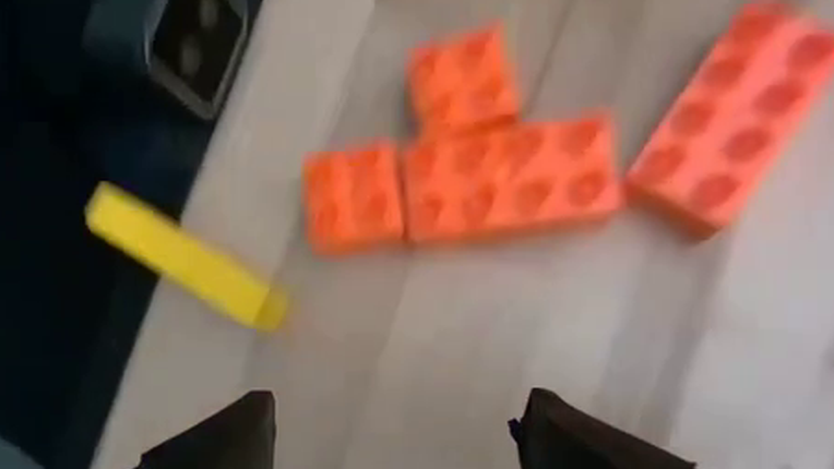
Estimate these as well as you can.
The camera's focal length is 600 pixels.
<question>Are the gripper fingertips closer than 80 millimetres to the orange block seen at (777, 56)?</question>
<answer>no</answer>
<question>Tell me whether the long yellow block seen at (126, 222) sits left of the fingers.</question>
<answer>yes</answer>
<question>How far ahead of the fingertips is the long yellow block seen at (126, 222), measured along the gripper's pointing direction? In millimeters, please.</question>
<answer>Roughly 118 millimetres.</answer>
